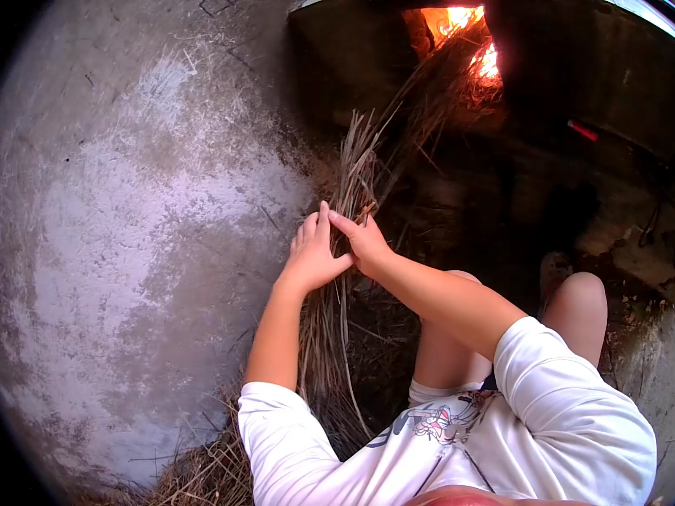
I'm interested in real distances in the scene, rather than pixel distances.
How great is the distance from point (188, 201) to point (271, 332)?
0.421m

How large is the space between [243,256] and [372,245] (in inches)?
19.68

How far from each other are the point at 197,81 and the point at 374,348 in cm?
93.6

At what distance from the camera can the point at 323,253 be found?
38.1cm

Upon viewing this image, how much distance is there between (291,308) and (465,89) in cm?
63.4

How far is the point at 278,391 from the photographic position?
316 millimetres

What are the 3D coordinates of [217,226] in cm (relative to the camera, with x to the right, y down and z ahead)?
(-32.6, -7.0, 64.2)

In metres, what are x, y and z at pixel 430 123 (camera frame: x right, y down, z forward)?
(0.205, -0.297, 0.508)

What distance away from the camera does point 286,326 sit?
1.144ft

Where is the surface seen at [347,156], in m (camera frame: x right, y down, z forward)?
(0.014, -0.157, 0.404)

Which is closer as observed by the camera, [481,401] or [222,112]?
[481,401]

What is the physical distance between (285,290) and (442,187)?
2.313 feet

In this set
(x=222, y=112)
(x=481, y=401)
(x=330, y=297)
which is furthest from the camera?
(x=222, y=112)

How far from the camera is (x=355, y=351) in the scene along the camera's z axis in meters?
0.891

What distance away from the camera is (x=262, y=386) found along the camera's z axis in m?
0.316

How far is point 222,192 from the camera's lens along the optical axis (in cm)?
61.4

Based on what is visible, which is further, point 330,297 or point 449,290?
point 330,297

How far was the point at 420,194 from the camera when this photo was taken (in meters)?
0.866

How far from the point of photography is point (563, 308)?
0.264 metres

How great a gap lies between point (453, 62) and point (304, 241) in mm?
565

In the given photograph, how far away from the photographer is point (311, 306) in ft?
1.465

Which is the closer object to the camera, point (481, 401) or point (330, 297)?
point (481, 401)

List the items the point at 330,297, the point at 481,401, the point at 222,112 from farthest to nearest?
1. the point at 222,112
2. the point at 330,297
3. the point at 481,401
